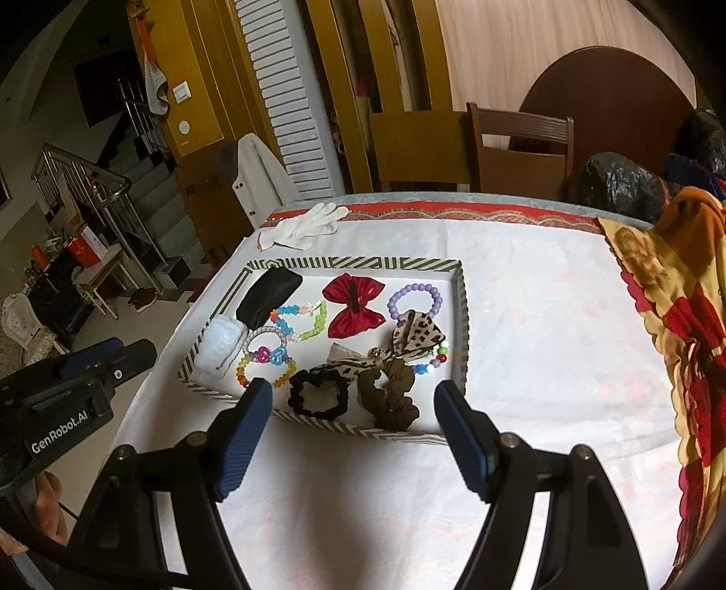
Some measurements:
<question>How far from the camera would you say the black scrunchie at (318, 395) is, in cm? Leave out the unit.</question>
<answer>28.5</answer>
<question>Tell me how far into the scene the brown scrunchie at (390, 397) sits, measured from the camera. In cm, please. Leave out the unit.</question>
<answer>25.3</answer>
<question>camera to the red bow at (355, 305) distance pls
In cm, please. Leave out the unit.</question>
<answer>34.3</answer>
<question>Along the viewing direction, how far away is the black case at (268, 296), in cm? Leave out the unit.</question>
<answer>37.6</answer>
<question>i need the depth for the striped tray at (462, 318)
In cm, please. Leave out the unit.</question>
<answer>29.6</answer>
